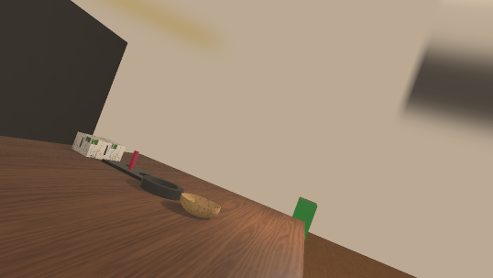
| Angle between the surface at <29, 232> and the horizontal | 0 degrees |
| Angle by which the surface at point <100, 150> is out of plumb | 0 degrees |
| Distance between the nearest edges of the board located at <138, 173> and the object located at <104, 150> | 1.5 cm |
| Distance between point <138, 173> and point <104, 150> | 14.0 cm |
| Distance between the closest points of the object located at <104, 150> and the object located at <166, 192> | 20.0 cm |
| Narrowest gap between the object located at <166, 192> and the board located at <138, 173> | 0.8 cm |
